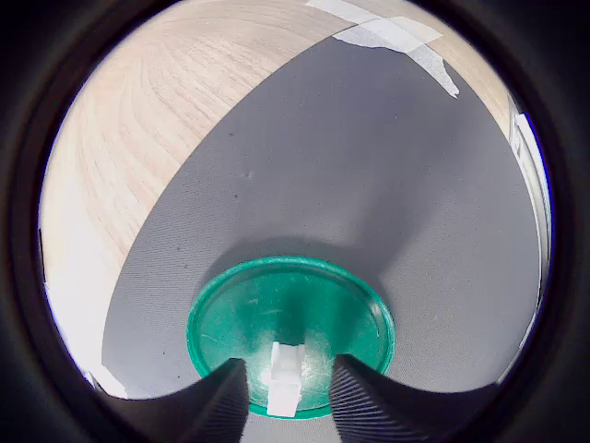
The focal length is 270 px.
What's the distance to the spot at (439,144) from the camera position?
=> 88 millimetres
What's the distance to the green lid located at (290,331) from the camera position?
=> 93 millimetres
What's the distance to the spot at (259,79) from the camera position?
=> 89 millimetres
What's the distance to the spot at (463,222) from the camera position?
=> 89 millimetres
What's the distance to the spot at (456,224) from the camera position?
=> 89 millimetres
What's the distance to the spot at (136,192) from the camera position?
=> 93 millimetres
